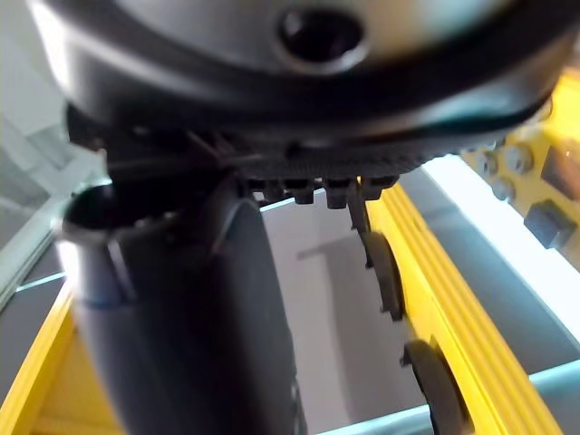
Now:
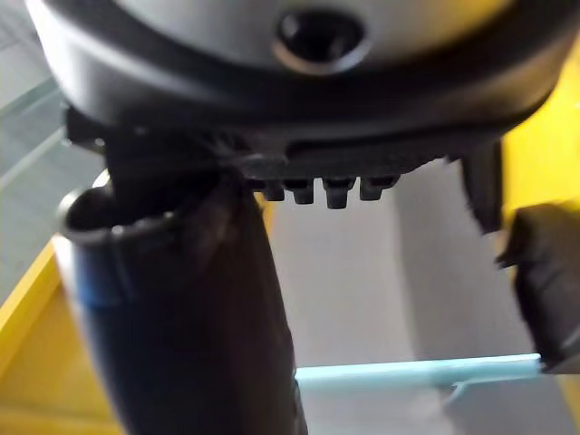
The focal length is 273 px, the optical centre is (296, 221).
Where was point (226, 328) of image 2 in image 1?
on the gripper
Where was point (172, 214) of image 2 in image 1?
on the gripper
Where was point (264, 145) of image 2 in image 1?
on the gripper
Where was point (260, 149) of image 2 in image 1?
on the gripper
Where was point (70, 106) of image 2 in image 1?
on the gripper
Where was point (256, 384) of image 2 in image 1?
on the gripper
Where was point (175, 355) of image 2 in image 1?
on the gripper
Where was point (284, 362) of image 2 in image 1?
on the gripper
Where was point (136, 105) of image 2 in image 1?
on the gripper
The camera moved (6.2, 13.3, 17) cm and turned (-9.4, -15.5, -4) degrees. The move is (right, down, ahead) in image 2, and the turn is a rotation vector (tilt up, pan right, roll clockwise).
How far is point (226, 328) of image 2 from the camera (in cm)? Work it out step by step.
Same point in image 1: it moves with the camera, so can't triangulate
Depth ≈ 5.8 cm
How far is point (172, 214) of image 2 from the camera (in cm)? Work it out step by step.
Same point in image 1: it moves with the camera, so can't triangulate
Depth ≈ 5.2 cm
